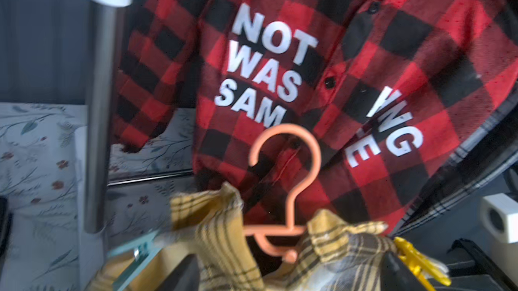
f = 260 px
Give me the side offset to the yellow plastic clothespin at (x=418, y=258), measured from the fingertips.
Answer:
Approximately 116 mm right.
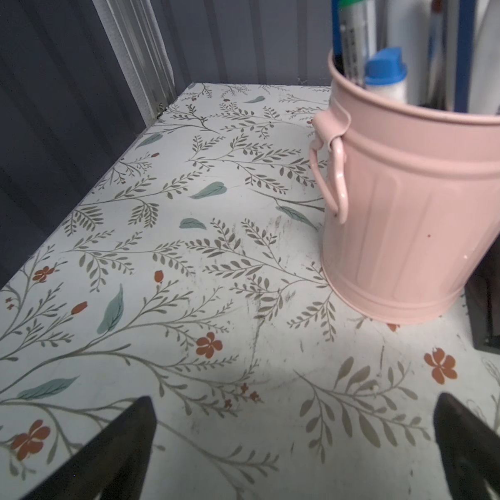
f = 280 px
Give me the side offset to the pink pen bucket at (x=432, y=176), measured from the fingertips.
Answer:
Approximately 47 mm right.
